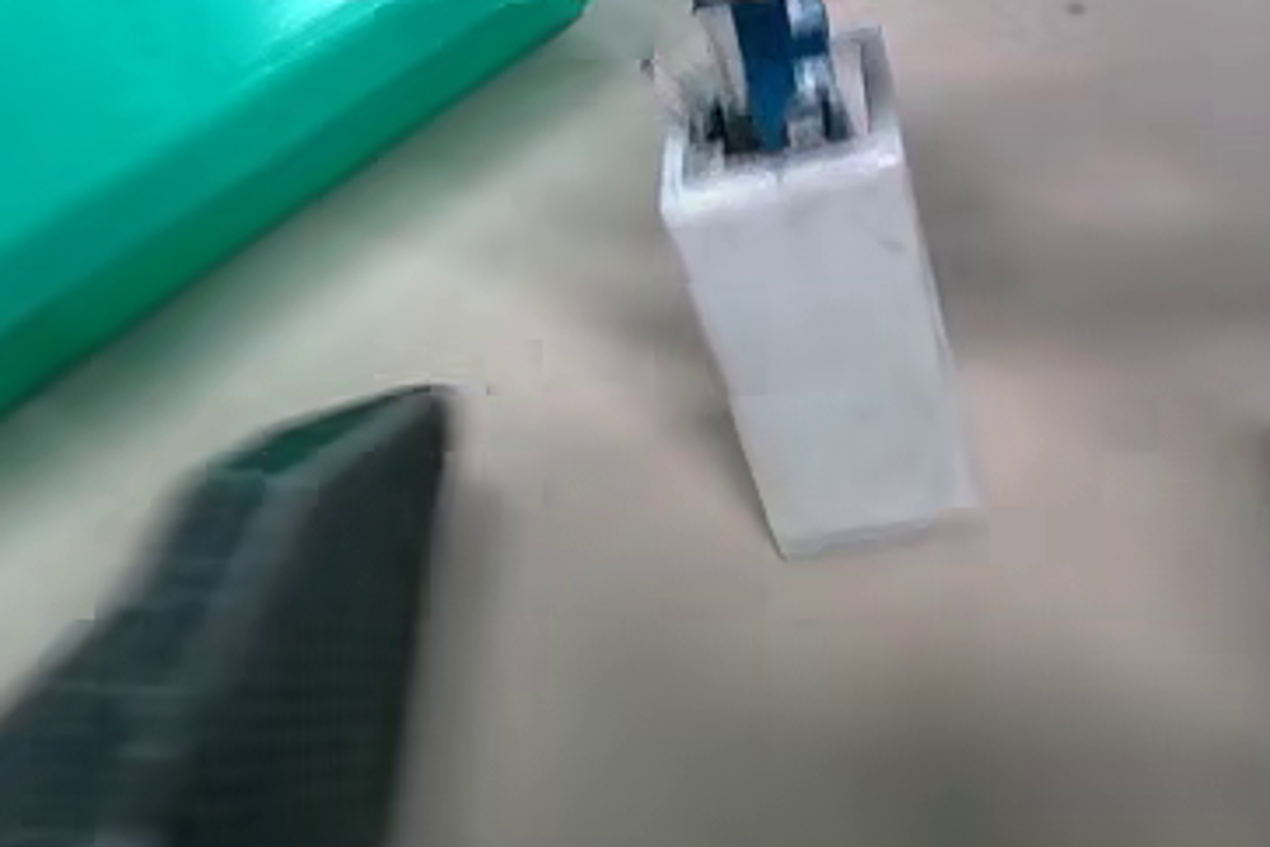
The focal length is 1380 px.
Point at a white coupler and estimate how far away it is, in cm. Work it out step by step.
Location: (820, 341)
Opposite edges: (700, 323), (932, 272)
Span in pixels = sqrt((932 - 700)**2 + (323 - 272)**2) = 238 px
True span ~ 1.6 cm
Depth = focal length * true span / span in pixels = 1380 * 1.6 / 238 = 9.3 cm
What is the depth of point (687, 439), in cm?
12.1
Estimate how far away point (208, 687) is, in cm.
6.4
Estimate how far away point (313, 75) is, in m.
0.131
